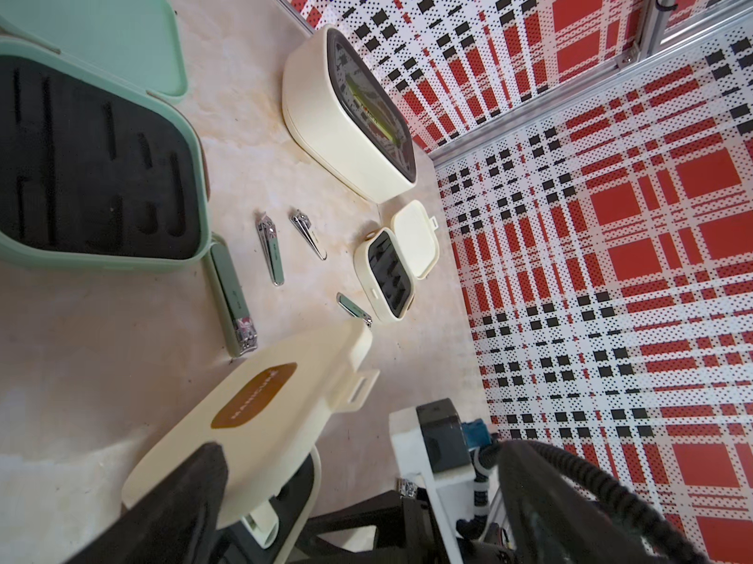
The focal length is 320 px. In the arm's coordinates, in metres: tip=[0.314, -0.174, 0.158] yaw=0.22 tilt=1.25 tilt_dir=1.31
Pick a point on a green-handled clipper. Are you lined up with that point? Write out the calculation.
Green-handled clipper: at (238, 327)
Spot straight below the gripper: (155, 466)
Error right in the image ≈ 0.034 m
Error up in the image ≈ 0.082 m
Image right, in the arm's axes = (cos(yaw), sin(yaw)) = (cos(0.22), sin(0.22)) = (0.976, 0.218)
Image up, in the arm's axes = (-sin(yaw), cos(yaw)) = (-0.218, 0.976)
Move = error right × image right + error up × image up = 0.034 × (0.976, 0.218) + 0.082 × (-0.218, 0.976) = (0.015, 0.087) m
Goal = tip + move = (0.314, -0.174) + (0.015, 0.087) = (0.329, -0.087) m
Length of the move = √(0.015² + 0.087²) = 0.088 m
Lined up (within 0.02 m)? 0.088 ≥ 0.02, so no
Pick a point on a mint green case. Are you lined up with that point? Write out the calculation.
Mint green case: at (109, 42)
Spot straight below the gripper: (155, 466)
Error right in the image ≈ -0.098 m
Error up in the image ≈ 0.222 m
Image right, in the arm's axes = (cos(yaw), sin(yaw)) = (cos(0.22), sin(0.22)) = (0.976, 0.218)
Image up, in the arm's axes = (-sin(yaw), cos(yaw)) = (-0.218, 0.976)
Move = error right × image right + error up × image up = -0.098 × (0.976, 0.218) + 0.222 × (-0.218, 0.976) = (-0.144, 0.195) m
Goal = tip + move = (0.314, -0.174) + (-0.144, 0.195) = (0.170, 0.021) m
Length of the move = √((-0.144)² + 0.195²) = 0.242 m
Lined up (within 0.02 m)? 0.242 ≥ 0.02, so no
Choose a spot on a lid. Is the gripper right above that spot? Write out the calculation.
Lid: at (414, 228)
Spot straight below the gripper: (155, 466)
Error right in the image ≈ 0.296 m
Error up in the image ≈ 0.323 m
Image right, in the arm's axes = (cos(yaw), sin(yaw)) = (cos(0.22), sin(0.22)) = (0.976, 0.218)
Image up, in the arm's axes = (-sin(yaw), cos(yaw)) = (-0.218, 0.976)
Move = error right × image right + error up × image up = 0.296 × (0.976, 0.218) + 0.323 × (-0.218, 0.976) = (0.218, 0.380) m
Goal = tip + move = (0.314, -0.174) + (0.218, 0.380) = (0.532, 0.206) m
Length of the move = √(0.218² + 0.380²) = 0.438 m
Lined up (within 0.02 m)? 0.438 ≥ 0.02, so no
